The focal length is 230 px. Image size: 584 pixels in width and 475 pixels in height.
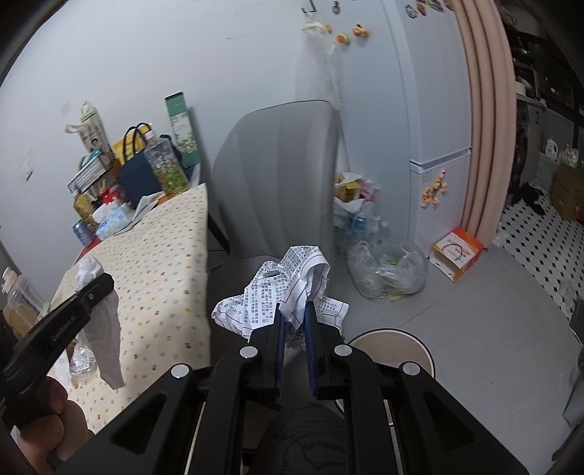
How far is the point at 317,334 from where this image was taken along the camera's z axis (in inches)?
3.51

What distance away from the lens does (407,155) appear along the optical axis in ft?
2.396

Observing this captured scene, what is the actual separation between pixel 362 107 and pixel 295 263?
3.169 ft

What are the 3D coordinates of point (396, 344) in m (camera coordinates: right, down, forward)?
(0.268, 0.239, 0.494)

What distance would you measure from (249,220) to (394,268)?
0.613m

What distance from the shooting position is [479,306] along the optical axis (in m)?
0.771

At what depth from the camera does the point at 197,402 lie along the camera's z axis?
0.196 feet

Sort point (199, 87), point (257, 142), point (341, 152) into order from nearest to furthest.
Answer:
point (257, 142) → point (199, 87) → point (341, 152)

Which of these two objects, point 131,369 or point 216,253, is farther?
point 216,253

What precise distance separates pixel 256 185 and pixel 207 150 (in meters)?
0.525

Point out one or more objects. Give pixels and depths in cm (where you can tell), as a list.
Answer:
- orange box (457,251): 92.1 cm
- clear plastic bag (388,270)
- crumpled printed paper (281,288): 13.5 cm
- round white bin (390,345): 51.0 cm

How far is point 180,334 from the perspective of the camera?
0.242m

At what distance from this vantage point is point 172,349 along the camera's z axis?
0.731 ft

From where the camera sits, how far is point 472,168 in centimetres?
79.5

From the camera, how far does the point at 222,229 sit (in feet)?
3.667

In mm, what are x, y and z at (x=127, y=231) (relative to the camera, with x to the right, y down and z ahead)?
(-500, -59, 548)

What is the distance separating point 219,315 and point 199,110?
103.6cm

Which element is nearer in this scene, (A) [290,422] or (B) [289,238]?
(A) [290,422]
